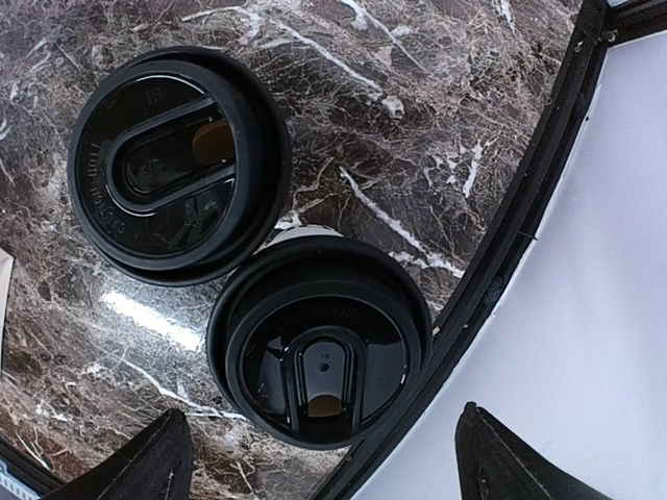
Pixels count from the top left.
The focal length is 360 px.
The outer coffee cup at pixel (321, 339) is at a depth of 119 millimetres.
Relative to the camera, the point at (80, 28) sits at a depth of 191 millimetres.
Comparing the point at (530, 52) and the point at (220, 470), the smaller distance from the camera belongs to the point at (530, 52).
From the camera's viewpoint, the closer of the point at (375, 334) and the point at (364, 209) is the point at (375, 334).
The distance between the camera and the point at (239, 38) comes out to 205 millimetres.
Measured point to point, the point at (422, 116) and the point at (375, 334) are 165 millimetres apart.
The distance from the outer coffee cup at pixel (321, 339) to the point at (364, 209) is 132 millimetres.
